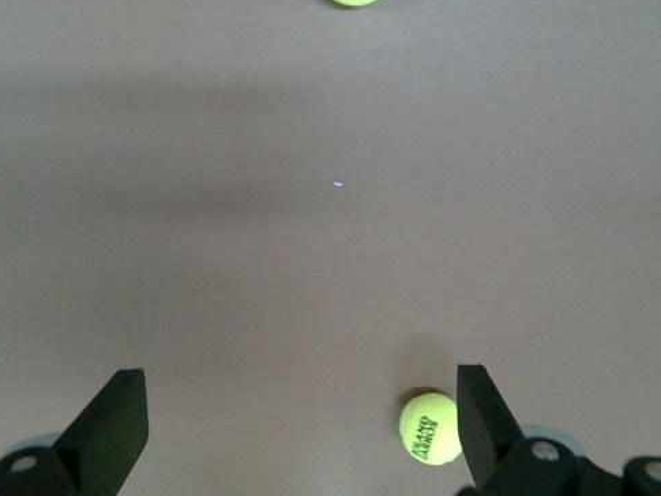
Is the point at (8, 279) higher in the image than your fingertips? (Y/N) Y
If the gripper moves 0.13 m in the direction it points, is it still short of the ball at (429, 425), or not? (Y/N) Y
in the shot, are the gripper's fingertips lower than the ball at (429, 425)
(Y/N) N
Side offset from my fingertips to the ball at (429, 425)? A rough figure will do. right by 0.11 m
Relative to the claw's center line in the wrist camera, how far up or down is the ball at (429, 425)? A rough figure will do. down by 0.22 m
